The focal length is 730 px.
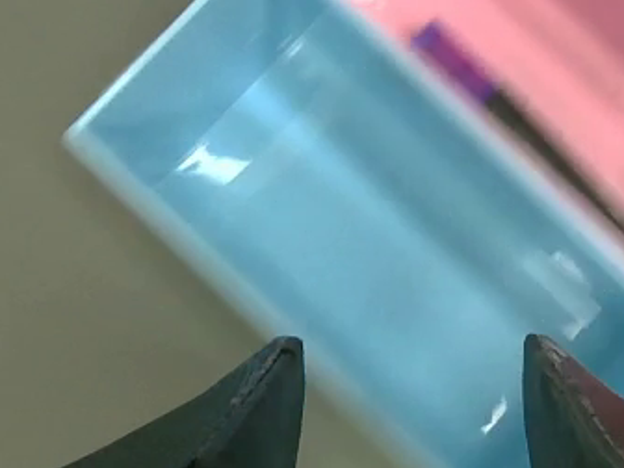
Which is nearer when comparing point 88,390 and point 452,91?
point 452,91

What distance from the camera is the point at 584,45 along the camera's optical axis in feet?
0.83

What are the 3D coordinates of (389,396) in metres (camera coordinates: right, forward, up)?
(0.027, 0.245, -0.056)

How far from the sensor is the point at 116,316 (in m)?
0.26

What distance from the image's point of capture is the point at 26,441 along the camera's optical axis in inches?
10.15

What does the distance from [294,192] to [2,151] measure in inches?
4.08

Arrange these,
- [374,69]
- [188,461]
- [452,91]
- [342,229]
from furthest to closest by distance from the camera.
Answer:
[342,229], [374,69], [452,91], [188,461]

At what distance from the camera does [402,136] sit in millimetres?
253

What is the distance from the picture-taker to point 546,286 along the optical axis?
0.798 ft

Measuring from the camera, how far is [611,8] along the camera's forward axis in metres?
0.23

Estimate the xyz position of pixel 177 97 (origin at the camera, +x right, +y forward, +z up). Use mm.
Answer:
(-39, 224, 40)

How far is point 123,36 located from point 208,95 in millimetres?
53

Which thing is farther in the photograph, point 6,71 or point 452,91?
point 6,71

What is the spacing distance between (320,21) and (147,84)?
0.192ft

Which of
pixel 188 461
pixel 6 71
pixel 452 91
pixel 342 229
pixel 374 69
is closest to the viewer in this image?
pixel 188 461

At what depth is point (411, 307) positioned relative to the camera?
0.25 m

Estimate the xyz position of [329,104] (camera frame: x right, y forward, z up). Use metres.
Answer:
(0.007, 0.257, 0.045)

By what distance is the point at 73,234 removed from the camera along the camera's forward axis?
0.867 feet

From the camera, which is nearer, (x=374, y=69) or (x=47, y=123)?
(x=374, y=69)

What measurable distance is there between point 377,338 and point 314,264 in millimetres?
34

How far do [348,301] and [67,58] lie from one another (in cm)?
13.2

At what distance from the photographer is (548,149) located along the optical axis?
0.25 metres

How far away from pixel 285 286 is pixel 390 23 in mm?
101
